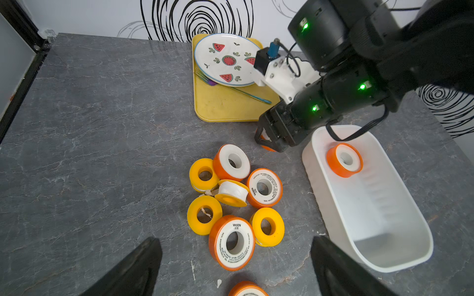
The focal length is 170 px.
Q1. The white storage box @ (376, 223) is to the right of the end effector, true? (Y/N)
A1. Y

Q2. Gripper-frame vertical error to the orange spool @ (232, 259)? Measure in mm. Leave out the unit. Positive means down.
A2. 162

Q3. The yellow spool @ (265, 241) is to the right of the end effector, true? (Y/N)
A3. Y

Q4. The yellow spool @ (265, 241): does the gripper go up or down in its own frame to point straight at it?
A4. down

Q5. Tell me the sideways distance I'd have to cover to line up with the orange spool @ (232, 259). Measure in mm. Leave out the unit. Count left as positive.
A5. 4

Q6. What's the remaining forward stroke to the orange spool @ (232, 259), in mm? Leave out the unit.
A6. 90

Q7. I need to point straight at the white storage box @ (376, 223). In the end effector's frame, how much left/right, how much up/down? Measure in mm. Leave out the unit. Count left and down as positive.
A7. -290, 193

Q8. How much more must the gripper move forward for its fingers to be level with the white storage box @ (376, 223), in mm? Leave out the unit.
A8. 177

